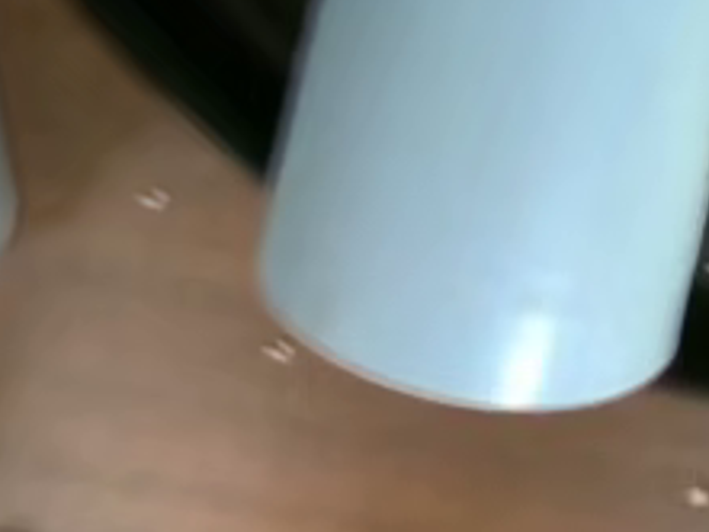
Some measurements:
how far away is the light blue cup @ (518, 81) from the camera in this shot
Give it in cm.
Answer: 14.4cm
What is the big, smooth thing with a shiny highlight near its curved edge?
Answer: Most likely a light blue cup
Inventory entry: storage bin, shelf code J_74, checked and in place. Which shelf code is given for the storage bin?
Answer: The storage bin's shelf code is J_74.
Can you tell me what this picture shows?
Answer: It is a blurry close-up of a smooth, pale blue rounded object over a brown surface, with dark shapes behind it.
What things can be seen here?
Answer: Pale blue cup-like object, brown surface, dark shapes, small bright specks
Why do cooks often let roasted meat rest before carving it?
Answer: Resting helps the meat hold on to its juices when it is cut.
